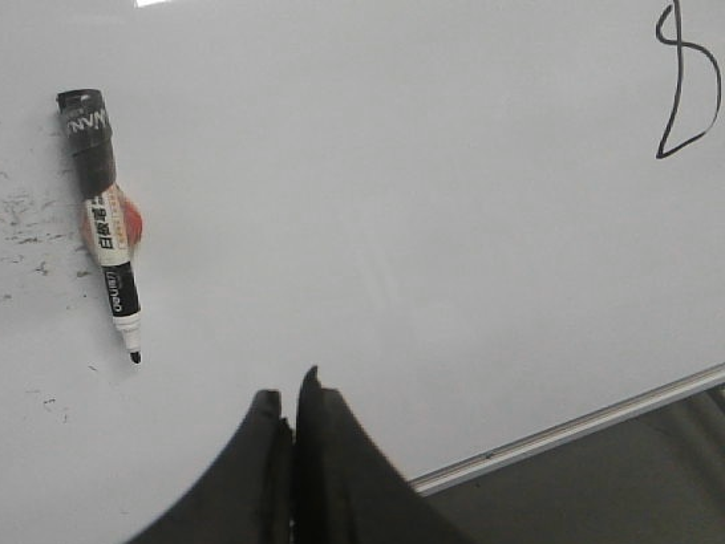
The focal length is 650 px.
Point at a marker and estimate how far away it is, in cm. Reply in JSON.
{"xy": [80, 106], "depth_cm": 29.4}
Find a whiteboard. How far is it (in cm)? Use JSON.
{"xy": [413, 198], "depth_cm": 38.5}
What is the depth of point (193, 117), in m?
0.335
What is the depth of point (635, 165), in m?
0.417
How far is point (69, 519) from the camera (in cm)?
40.0
